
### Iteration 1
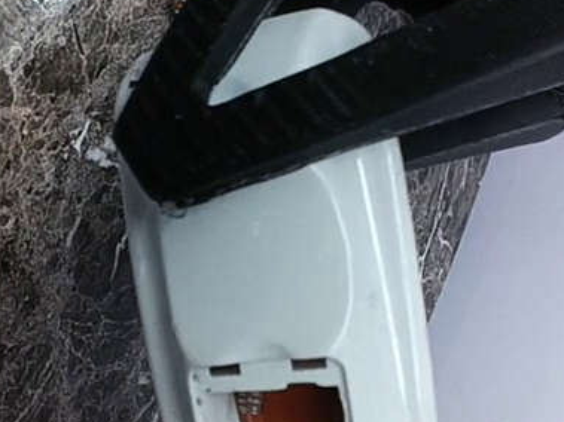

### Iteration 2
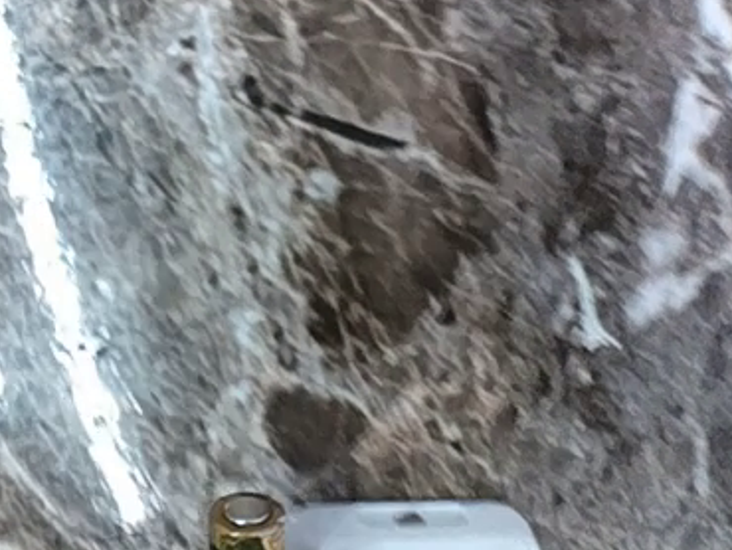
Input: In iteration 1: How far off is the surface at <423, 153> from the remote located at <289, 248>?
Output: approx 3.5 cm
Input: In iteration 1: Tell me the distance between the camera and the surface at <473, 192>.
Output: About 69.8 cm.
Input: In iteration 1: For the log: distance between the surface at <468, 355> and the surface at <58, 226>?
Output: I'd say 55.6 cm.
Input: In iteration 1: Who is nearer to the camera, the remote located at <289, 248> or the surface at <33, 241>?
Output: Looks like the remote located at <289, 248>.
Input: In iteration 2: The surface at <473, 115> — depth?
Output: Roughly 10.2 cm.
